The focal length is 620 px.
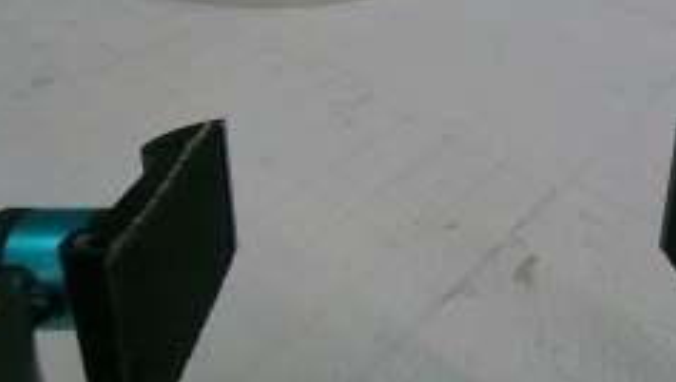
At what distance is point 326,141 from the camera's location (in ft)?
0.664

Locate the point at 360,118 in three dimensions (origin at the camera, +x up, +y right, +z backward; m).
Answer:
(0.025, 0.008, -0.210)

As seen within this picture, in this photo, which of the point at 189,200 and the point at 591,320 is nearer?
the point at 189,200

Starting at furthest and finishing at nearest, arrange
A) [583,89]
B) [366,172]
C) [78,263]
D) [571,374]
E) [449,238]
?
[583,89]
[366,172]
[449,238]
[571,374]
[78,263]

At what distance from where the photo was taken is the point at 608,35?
23.8 centimetres

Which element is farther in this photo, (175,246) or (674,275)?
(674,275)

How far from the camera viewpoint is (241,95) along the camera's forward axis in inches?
9.03

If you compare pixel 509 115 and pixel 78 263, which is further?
pixel 509 115

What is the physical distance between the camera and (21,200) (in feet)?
0.638

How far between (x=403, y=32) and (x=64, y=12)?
0.168 m

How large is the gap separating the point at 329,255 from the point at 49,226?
0.303 feet

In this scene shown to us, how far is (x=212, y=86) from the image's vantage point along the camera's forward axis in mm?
236

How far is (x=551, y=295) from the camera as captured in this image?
5.75 inches

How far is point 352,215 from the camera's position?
175 mm

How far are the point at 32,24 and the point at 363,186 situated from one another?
204 millimetres

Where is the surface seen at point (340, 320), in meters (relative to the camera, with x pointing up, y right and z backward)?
(-0.030, 0.001, -0.148)

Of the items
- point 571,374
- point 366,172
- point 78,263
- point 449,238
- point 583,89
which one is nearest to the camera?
point 78,263

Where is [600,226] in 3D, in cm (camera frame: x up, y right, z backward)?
(-0.9, 7.0, -16.1)

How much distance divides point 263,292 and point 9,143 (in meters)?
0.121

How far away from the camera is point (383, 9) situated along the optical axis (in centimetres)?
27.4

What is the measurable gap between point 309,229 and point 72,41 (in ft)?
0.560

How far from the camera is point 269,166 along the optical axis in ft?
0.639

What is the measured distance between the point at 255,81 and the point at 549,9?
0.131m
